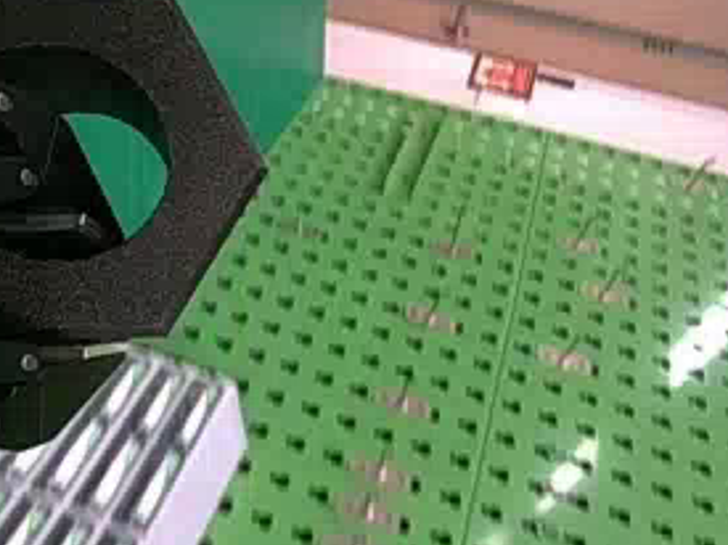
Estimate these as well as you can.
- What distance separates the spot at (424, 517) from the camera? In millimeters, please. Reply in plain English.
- About 658 mm from the camera.
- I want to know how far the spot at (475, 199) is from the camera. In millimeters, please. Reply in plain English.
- The camera is 1036 mm from the spot at (475, 199).
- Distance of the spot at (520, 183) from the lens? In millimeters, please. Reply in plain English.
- Around 1077 mm.
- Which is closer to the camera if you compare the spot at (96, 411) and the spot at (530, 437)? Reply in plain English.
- The spot at (96, 411).
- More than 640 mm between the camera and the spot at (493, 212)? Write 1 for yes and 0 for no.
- 1
